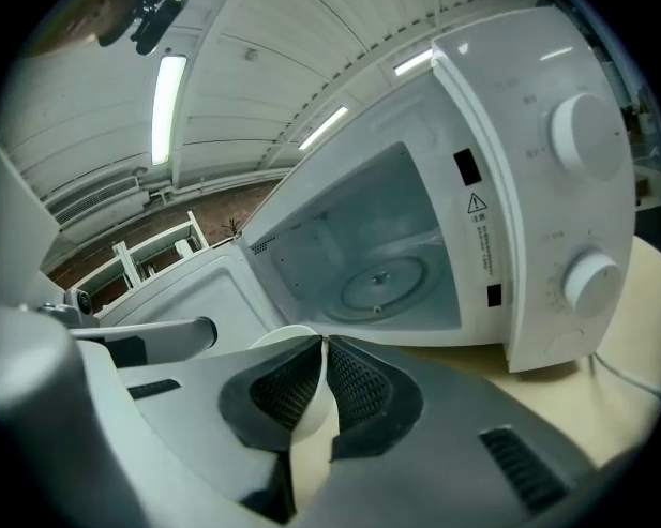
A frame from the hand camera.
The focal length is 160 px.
lens-to-spot at pixel (211, 207) distance - 249.7cm
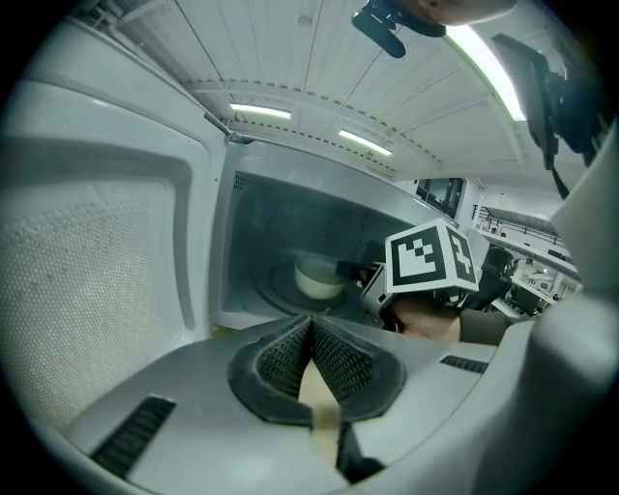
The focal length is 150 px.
lens-to-spot at pixel (259, 171) distance - 13.1cm
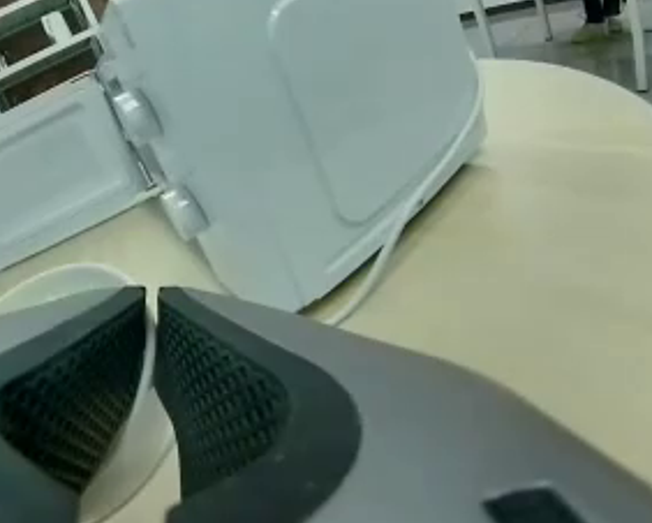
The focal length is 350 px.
lens-to-spot at pixel (463, 216) distance - 33.0cm
